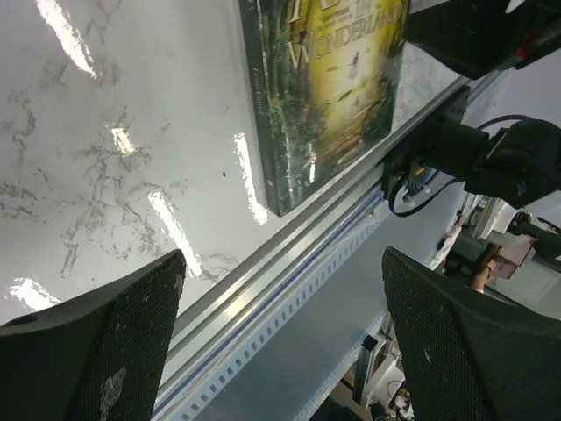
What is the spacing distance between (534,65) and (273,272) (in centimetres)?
59.5

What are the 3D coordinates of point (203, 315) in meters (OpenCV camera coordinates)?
(-0.063, 0.080, 0.264)

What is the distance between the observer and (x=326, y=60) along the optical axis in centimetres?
21.0

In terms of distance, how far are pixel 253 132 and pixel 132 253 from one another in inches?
3.94

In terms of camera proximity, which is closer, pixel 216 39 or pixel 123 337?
pixel 123 337

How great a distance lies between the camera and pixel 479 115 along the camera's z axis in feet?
1.91

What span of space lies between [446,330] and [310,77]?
166mm

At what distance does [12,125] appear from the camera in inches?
4.83

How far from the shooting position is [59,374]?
2.59 inches

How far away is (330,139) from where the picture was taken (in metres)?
0.25

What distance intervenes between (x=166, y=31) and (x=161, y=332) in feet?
0.41

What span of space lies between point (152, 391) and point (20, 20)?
0.423 ft

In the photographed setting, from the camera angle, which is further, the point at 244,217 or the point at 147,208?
the point at 244,217

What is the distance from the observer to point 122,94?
146 millimetres

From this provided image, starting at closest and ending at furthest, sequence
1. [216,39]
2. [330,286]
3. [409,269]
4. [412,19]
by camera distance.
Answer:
[409,269] < [216,39] < [412,19] < [330,286]

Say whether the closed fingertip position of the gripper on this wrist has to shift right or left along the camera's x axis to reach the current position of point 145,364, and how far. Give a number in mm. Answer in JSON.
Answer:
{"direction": "left", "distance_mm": 42}

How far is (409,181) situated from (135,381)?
409mm

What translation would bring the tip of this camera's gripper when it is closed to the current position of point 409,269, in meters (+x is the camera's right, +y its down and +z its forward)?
(0.043, 0.001, -0.035)

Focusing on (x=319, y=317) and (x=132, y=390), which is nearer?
(x=132, y=390)

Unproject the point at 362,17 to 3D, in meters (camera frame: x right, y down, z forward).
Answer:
(0.049, -0.123, 0.217)

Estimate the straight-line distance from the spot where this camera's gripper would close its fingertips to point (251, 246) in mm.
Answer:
124

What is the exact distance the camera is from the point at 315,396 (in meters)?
0.65

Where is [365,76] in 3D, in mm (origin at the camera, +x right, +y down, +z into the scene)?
(59, -99, 251)

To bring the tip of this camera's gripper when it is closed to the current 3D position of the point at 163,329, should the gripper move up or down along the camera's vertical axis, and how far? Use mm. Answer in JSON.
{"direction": "down", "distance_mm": 23}

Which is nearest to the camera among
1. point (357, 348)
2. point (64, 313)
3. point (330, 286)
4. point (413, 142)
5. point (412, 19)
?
point (64, 313)

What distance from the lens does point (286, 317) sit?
1.240ft

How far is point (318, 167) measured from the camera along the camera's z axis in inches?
10.25
